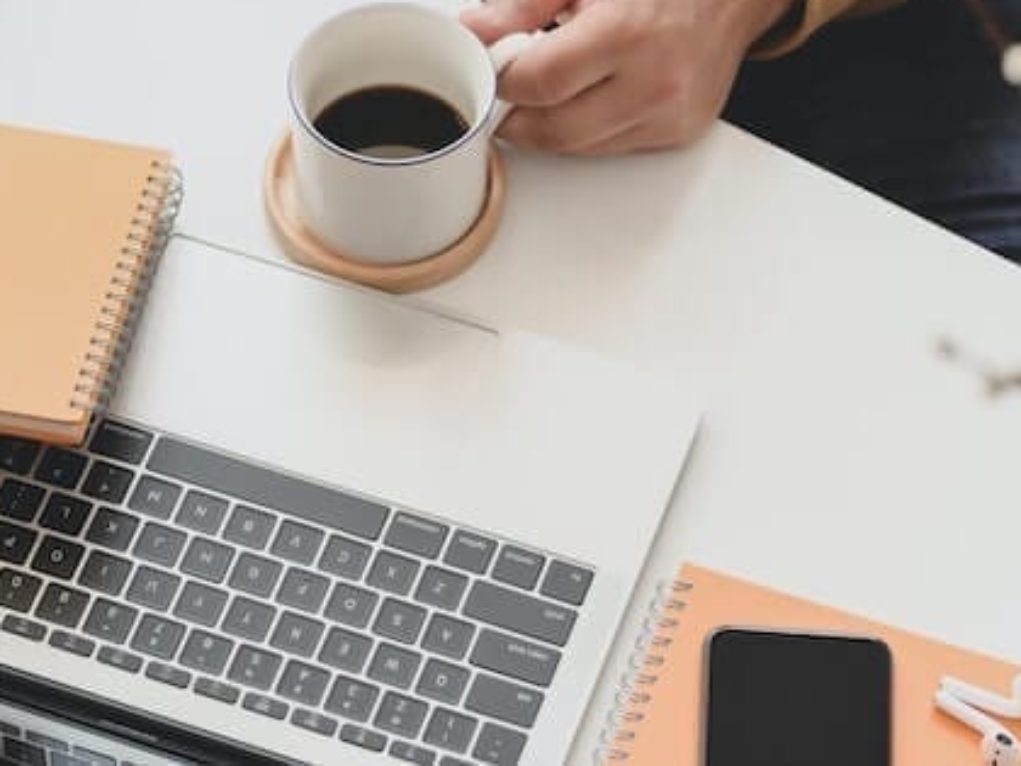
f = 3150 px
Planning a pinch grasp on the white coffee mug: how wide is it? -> 7.5 cm
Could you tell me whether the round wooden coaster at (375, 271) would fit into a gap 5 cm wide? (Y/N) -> N
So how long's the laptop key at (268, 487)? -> 9.0 cm
